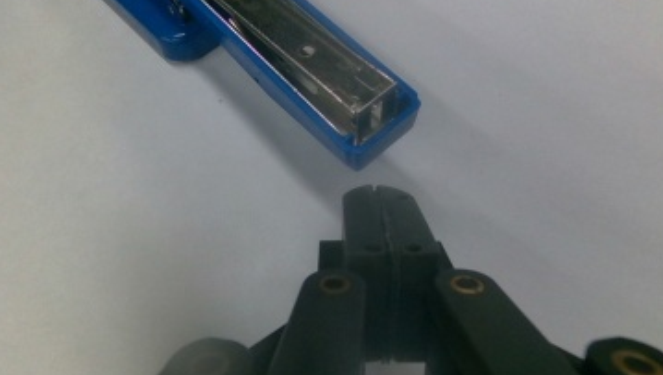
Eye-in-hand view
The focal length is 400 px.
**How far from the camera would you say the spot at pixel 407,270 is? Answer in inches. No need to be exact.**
~3 in.

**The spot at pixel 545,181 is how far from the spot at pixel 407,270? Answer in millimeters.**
~80 mm.

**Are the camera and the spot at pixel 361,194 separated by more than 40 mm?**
Yes.

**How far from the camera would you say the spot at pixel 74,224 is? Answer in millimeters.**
~130 mm.

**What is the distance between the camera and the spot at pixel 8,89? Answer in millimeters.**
~150 mm.

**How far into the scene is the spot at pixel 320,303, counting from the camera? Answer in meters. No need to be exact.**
~0.06 m.

